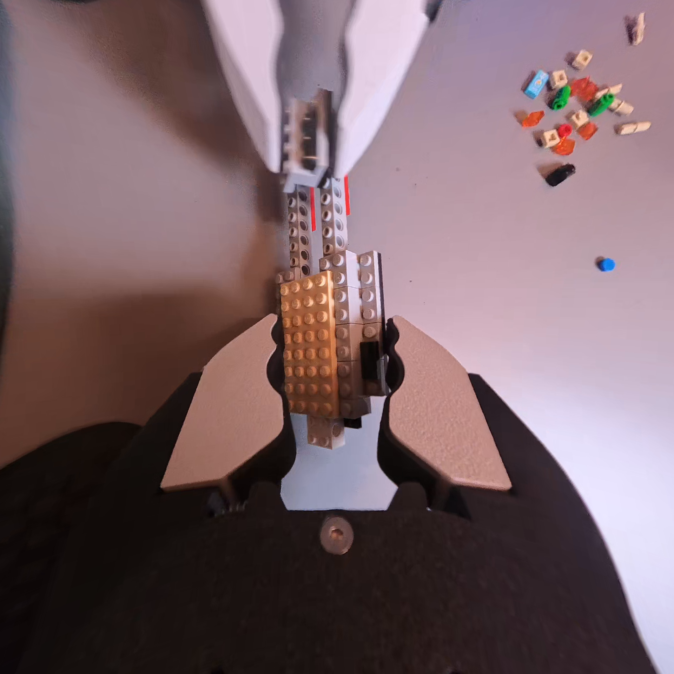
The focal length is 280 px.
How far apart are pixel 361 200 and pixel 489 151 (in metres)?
0.088

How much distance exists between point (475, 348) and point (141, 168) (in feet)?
0.756

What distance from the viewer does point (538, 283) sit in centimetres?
17.4

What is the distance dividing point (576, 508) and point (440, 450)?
27mm

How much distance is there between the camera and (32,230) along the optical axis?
0.168 meters

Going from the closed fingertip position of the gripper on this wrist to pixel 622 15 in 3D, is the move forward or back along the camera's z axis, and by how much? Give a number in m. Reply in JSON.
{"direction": "forward", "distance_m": 0.042}

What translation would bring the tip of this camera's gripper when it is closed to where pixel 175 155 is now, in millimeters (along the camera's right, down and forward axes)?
(-99, -103, 29)

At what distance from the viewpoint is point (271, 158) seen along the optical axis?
0.117 metres

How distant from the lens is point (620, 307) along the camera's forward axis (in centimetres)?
17.4

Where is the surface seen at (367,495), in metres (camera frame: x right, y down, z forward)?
(0.018, 0.092, 0.164)

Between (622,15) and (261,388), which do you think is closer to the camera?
(261,388)

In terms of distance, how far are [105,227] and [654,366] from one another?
1.124 feet

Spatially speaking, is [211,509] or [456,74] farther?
[456,74]

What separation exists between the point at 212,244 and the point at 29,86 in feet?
0.488

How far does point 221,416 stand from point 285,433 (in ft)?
0.062

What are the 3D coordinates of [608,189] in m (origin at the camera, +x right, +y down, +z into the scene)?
(0.172, -0.093, 0.179)

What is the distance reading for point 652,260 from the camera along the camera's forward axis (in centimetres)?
17.7

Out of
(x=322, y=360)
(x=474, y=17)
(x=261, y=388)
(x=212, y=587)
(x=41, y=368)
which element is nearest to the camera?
(x=212, y=587)

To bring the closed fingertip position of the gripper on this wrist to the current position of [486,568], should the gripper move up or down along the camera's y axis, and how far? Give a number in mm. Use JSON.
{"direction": "down", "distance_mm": 46}

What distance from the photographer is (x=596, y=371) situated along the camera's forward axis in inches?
6.74

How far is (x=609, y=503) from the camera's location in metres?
0.166

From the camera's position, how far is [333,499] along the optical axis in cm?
16.3

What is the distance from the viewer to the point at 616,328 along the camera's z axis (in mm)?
173

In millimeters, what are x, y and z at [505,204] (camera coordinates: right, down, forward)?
(105, -83, 177)

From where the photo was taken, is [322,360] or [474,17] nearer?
[322,360]

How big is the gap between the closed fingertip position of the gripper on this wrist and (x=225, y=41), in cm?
10.9

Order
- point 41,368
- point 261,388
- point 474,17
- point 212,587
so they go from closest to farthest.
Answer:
point 212,587
point 261,388
point 41,368
point 474,17
